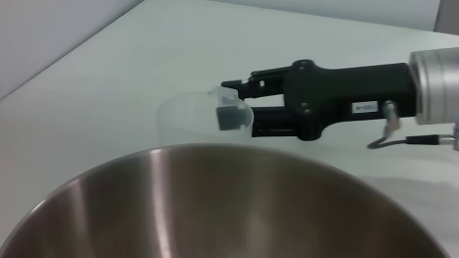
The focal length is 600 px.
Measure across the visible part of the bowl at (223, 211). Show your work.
Actual size ≈ 21.7 cm
Edge pixels: (6, 241), (435, 241)
Size in pixels = 435 - 6 = 429 px
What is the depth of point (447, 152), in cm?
52.4
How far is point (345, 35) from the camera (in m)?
0.74
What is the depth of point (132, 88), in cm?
62.9
